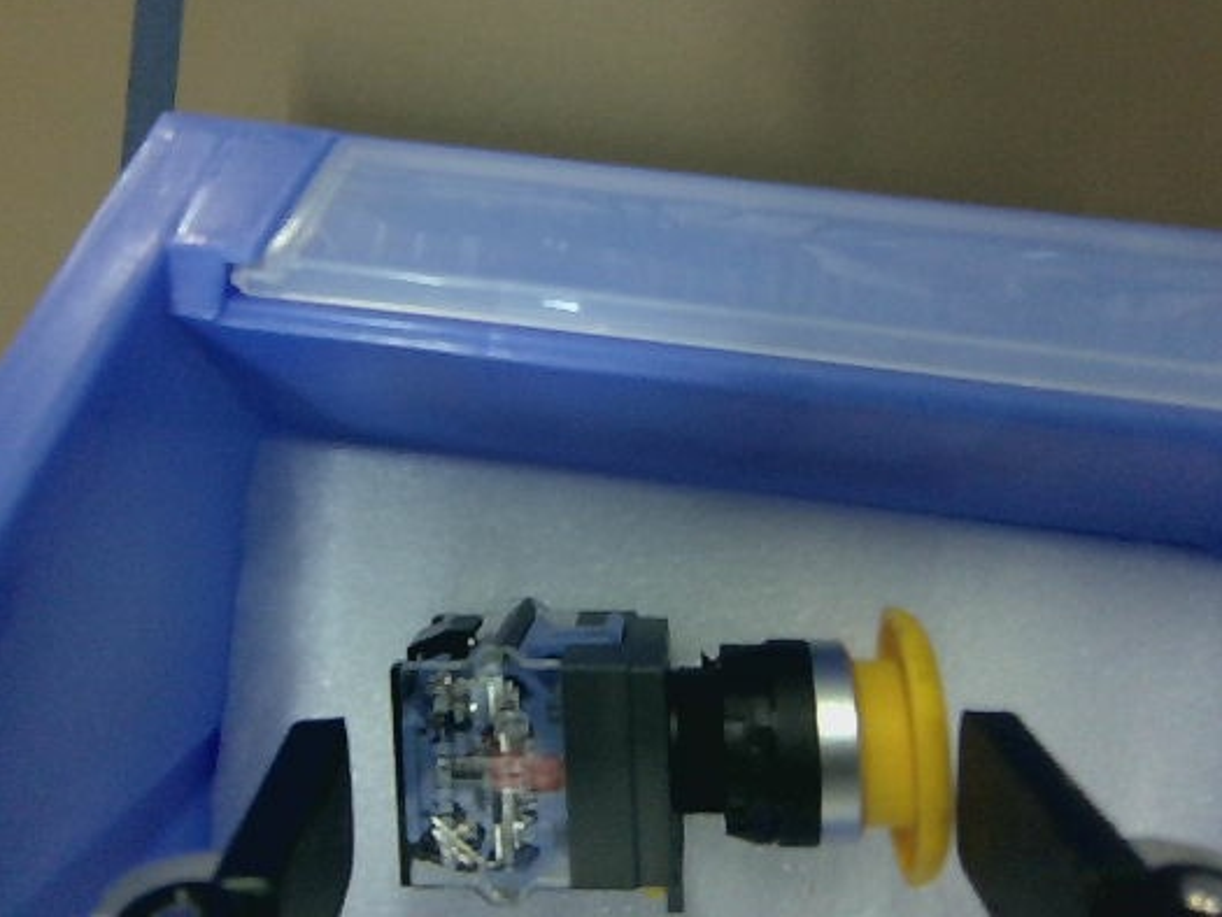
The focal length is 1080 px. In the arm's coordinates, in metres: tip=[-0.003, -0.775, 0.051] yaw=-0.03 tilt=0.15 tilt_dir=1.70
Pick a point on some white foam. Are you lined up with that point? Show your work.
White foam: at (1127, 650)
Going straight down, the gripper lands at: (646, 749)
Gap right in the image ≈ 0.083 m
Gap up in the image ≈ 0.008 m
Image right, in the arm's axes = (cos(yaw), sin(yaw)) = (cos(-0.03), sin(-0.03)) = (1.000, -0.030)
Image up, in the arm's axes = (-sin(yaw), cos(yaw)) = (0.030, 1.000)
Move = gap right × image right + gap up × image up = 0.083 × (1.000, -0.030) + 0.008 × (0.030, 1.000) = (0.083, 0.006) m
Target = tip + move = (-0.003, -0.775) + (0.083, 0.006) = (0.080, -0.769) m
Distance to move = √(0.083² + 0.006²) = 0.083 m
Lined up (within 0.02 m)? 0.083 ≥ 0.02, so no
